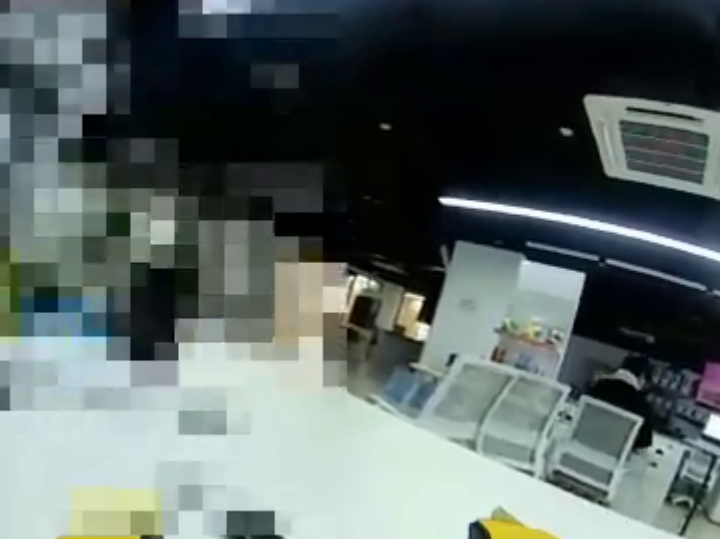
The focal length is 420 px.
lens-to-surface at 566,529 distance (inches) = 24.7
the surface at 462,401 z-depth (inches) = 67.6
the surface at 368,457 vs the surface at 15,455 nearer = surface at 15,455
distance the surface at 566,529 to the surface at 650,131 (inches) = 82.0
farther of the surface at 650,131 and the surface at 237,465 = surface at 650,131
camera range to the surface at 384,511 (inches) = 21.8
